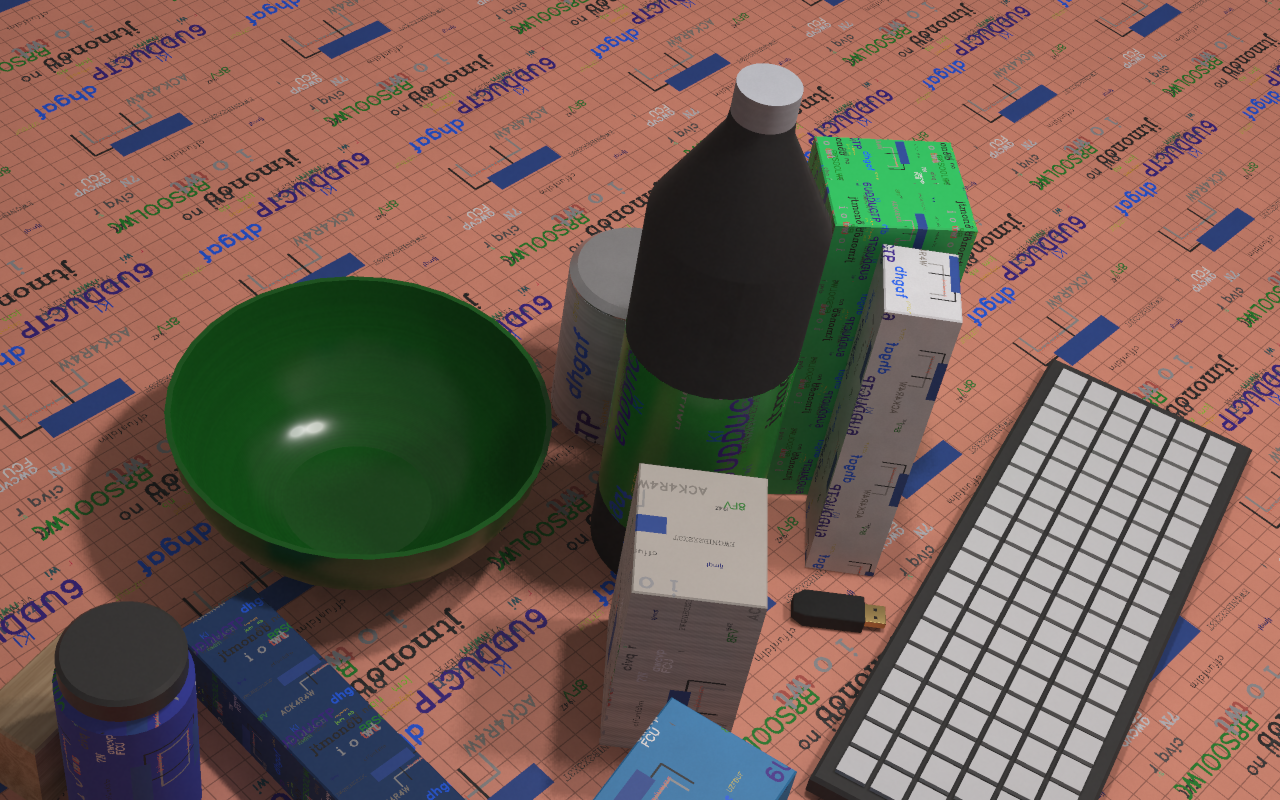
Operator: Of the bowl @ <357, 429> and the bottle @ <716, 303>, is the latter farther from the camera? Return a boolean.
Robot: False
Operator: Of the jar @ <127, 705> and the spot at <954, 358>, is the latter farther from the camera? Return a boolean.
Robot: True
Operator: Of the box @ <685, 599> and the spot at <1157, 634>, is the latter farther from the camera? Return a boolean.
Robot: True
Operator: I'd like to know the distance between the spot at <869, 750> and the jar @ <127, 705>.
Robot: 37.0 cm
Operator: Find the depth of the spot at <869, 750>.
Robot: 98.0 cm
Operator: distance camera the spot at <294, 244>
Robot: 120.0 cm
